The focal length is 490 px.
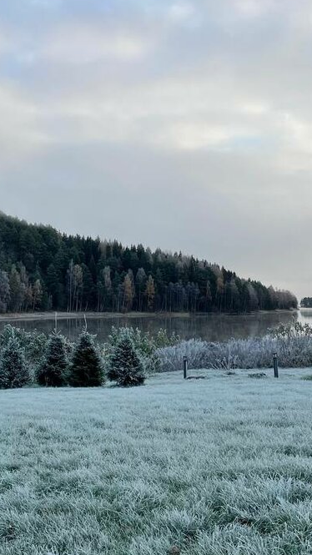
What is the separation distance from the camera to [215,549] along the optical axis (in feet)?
9.61

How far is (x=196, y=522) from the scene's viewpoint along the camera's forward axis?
3.35 m

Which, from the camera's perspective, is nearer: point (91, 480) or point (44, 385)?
point (91, 480)

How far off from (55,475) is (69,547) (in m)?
1.64

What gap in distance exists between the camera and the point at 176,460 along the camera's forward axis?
4918 mm

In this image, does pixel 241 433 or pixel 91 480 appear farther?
pixel 241 433

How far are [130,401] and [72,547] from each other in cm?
824

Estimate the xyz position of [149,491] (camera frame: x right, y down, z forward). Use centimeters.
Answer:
(-6, 161, 395)

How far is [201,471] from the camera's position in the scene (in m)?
4.45

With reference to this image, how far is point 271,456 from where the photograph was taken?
15.7 ft

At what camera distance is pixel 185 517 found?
336 centimetres

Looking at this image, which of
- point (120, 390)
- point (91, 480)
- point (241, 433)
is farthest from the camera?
point (120, 390)

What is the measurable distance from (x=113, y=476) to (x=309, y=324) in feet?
115

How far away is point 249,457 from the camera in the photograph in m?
4.90

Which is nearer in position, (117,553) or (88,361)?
(117,553)

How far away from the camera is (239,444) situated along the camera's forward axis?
5520 millimetres

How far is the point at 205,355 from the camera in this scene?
31016 mm

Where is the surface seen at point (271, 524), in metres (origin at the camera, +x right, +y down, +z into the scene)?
(0.70, 1.50, 3.26)

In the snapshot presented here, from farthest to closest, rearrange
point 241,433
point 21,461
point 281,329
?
1. point 281,329
2. point 241,433
3. point 21,461

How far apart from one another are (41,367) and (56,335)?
5.27 ft

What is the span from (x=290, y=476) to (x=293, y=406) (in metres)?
5.04

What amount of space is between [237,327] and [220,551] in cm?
6475

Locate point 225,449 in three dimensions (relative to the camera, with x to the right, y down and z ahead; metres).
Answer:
(0.70, 1.76, 5.36)
